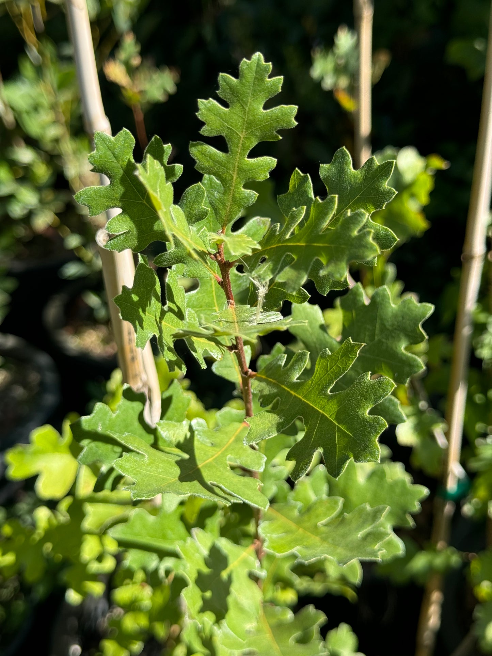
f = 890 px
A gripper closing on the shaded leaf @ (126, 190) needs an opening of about 0.045 meters.
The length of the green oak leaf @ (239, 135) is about 0.076 meters.
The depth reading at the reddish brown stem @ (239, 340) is 0.403 meters.
